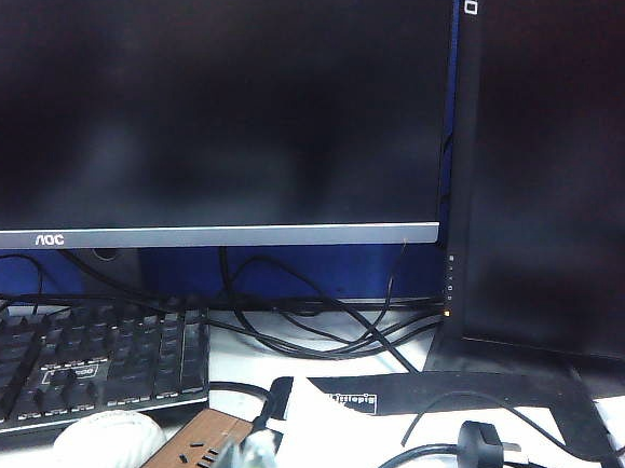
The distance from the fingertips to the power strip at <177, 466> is 9 in.
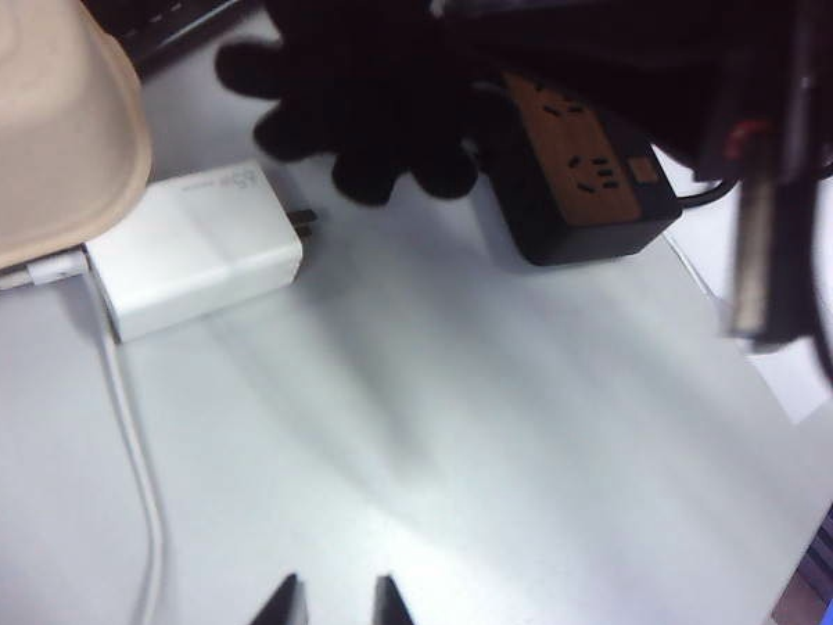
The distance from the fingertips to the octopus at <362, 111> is 6 in.
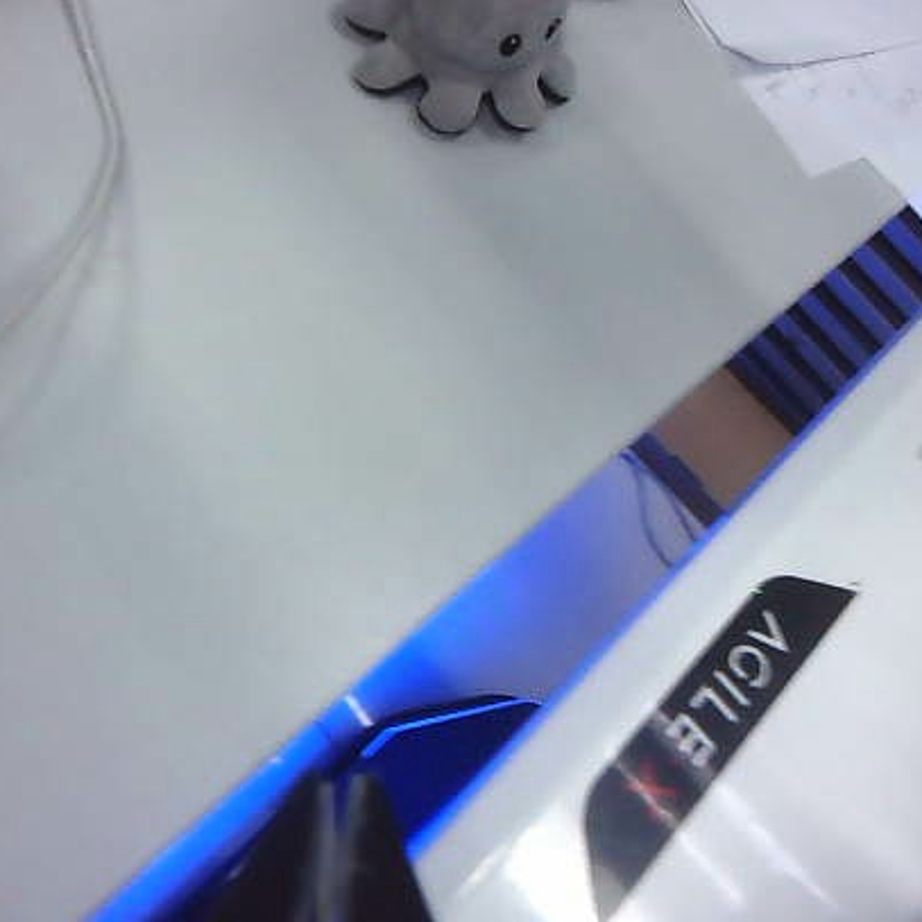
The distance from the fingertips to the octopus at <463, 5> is 13 in.
